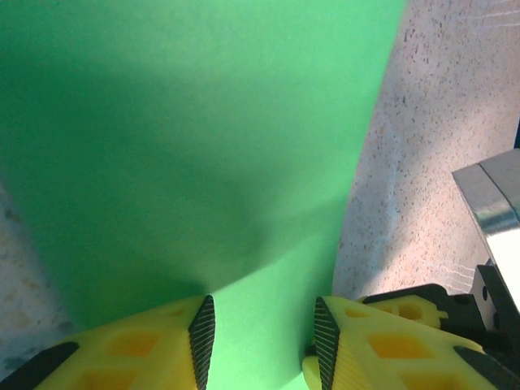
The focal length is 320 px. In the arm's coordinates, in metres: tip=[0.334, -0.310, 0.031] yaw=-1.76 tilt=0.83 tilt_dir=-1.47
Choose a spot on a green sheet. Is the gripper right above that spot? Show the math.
Green sheet: pixel (181, 136)
Where the gripper would land: (227, 289)
Offset right in the image ≈ -0.014 m
Offset up in the image ≈ 0.051 m
Image right, in the arm's axes = (cos(yaw), sin(yaw)) = (cos(-1.76), sin(-1.76)) = (-0.188, -0.982)
Image up, in the arm's axes = (-sin(yaw), cos(yaw)) = (0.982, -0.188)
Move = offset right × image right + offset up × image up = -0.014 × (-0.188, -0.982) + 0.051 × (0.982, -0.188) = (0.053, 0.004) m
Target = tip + move = (0.334, -0.310) + (0.053, 0.004) = (0.387, -0.306) m
Length of the move = √(0.053² + 0.004²) = 0.053 m
Lined up (within 0.02 m)? 0.053 ≥ 0.02, so no
